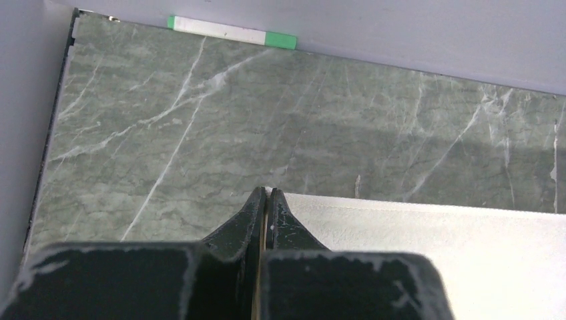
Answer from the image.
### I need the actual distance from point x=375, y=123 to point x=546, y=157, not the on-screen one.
19.7 centimetres

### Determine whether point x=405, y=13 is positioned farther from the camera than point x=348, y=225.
yes

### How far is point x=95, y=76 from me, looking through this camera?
26.2 centimetres

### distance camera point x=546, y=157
30.9 centimetres

